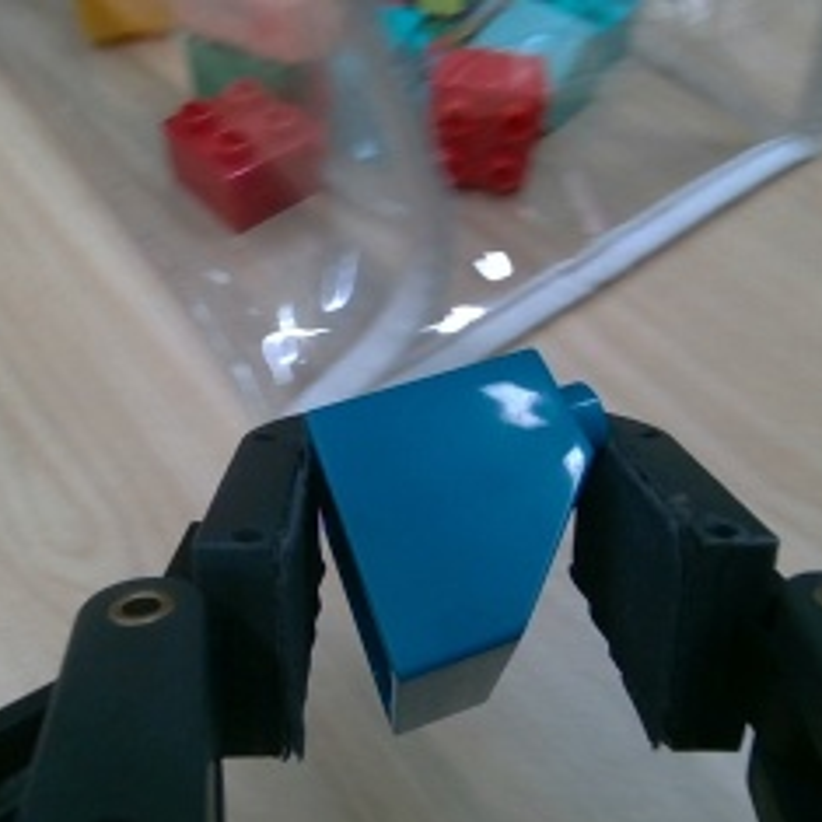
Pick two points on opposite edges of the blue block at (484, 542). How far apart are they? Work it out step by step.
True span: about 3.2 cm
Edges: (438, 379), (513, 641)
Span in the image = sqrt((513 - 438)^2 + (641 - 379)^2) = 273 px
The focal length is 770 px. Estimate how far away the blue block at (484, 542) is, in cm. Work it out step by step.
Distance = focal length * true span / span in the image = 770 * 3.2 / 273 = 9.0 cm
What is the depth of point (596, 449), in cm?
9.2
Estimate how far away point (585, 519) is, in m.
0.094
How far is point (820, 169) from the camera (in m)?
0.241
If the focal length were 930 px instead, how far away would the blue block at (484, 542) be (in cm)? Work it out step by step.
Distance = focal length * true span / span in the image = 930 * 3.2 / 273 = 10.9 cm
